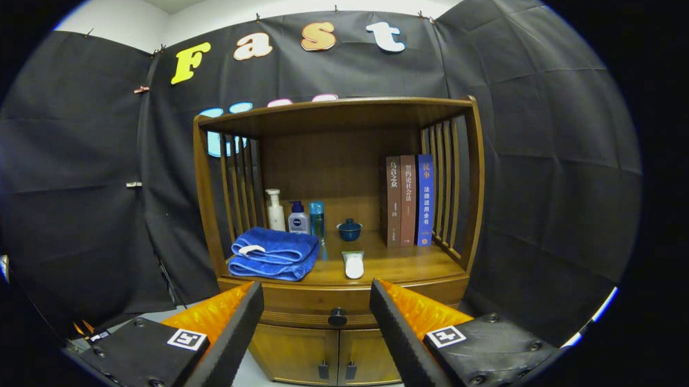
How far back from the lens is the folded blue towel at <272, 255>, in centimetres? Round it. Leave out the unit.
45
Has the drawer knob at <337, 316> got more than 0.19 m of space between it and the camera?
yes
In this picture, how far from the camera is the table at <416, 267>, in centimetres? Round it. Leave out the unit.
46
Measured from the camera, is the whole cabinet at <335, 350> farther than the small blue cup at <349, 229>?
no
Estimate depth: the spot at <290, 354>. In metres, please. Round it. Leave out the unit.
0.43
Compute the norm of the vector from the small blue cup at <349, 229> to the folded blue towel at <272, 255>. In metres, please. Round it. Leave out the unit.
0.25
